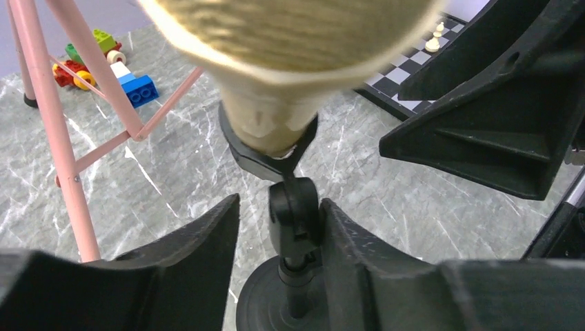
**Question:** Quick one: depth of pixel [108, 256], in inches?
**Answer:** 12.5

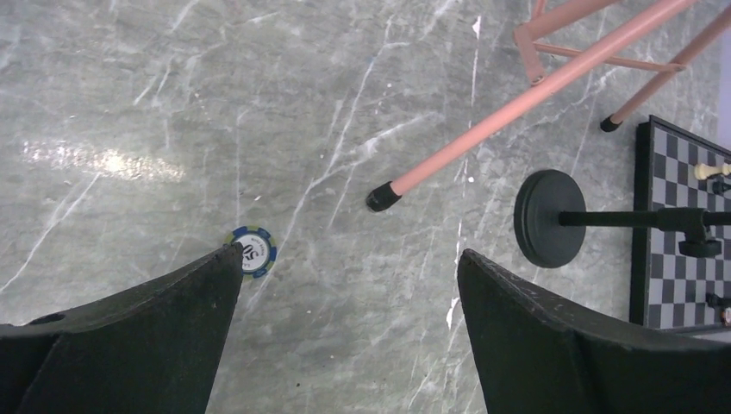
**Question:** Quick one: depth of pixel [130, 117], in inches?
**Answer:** 9.5

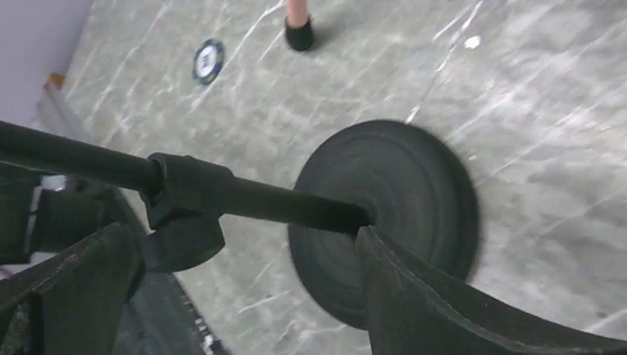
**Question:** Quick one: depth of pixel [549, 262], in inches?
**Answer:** 8.9

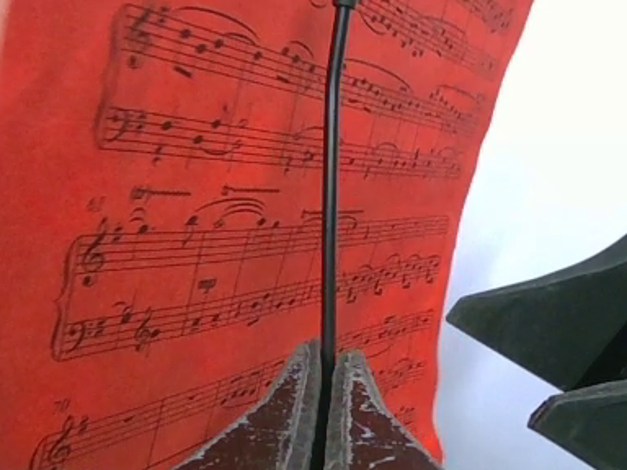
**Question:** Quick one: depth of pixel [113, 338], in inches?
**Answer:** 5.5

